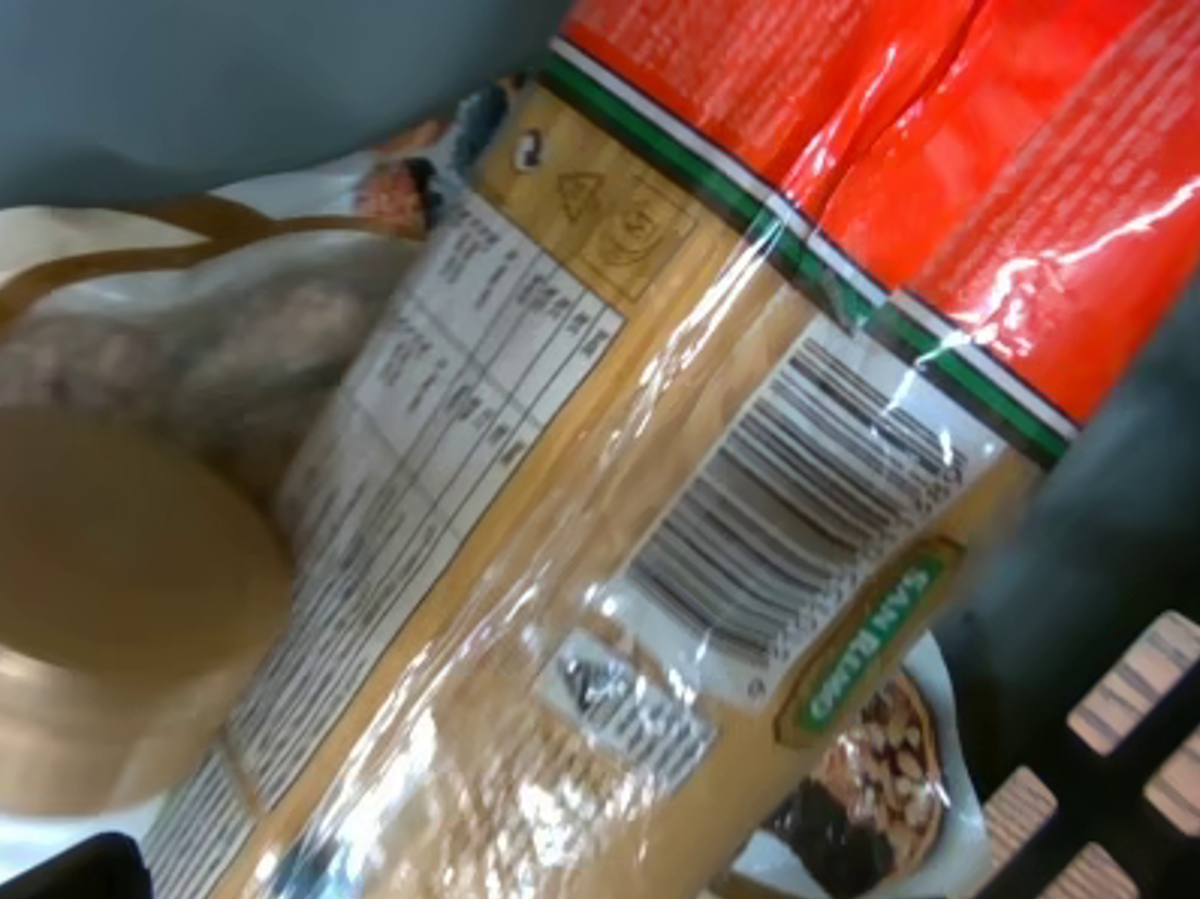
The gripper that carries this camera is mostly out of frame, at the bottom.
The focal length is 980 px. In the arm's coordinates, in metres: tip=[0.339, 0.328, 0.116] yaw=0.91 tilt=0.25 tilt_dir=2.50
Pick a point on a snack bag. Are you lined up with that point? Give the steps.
Snack bag: at (673, 454)
Spot straight below the gripper: (627, 794)
Gap right in the image ≈ 0.005 m
Gap up in the image ≈ 0.041 m
Image right, in the arm's axes = (cos(yaw), sin(yaw)) = (cos(0.91), sin(0.91)) = (0.614, 0.790)
Image up, in the arm's axes = (-sin(yaw), cos(yaw)) = (-0.790, 0.614)
Move = gap right × image right + gap up × image up = 0.005 × (0.614, 0.790) + 0.041 × (-0.790, 0.614) = (-0.029, 0.029) m
Goal = tip + move = (0.339, 0.328) + (-0.029, 0.029) = (0.310, 0.357) m
Distance to move = √((-0.029)² + 0.029²) = 0.041 m
Lined up (within 0.02 m)? 0.041 ≥ 0.02, so no
